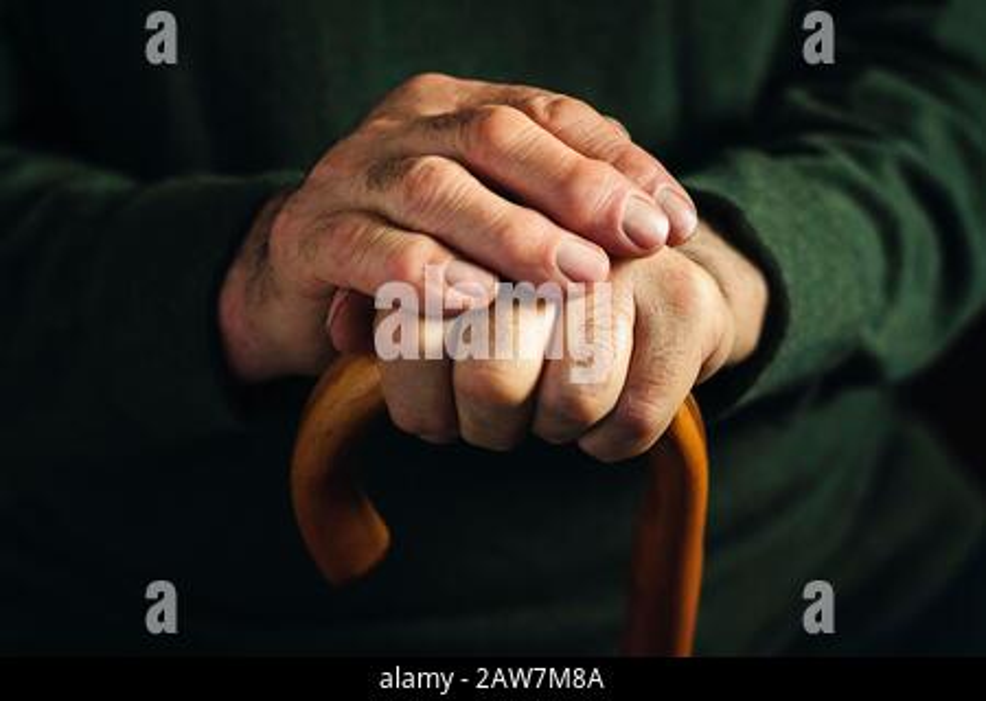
Query: Would the wooden cane located at 367,531 make it through a 180 mm-wide passage?
A. No B. Yes
Result: B
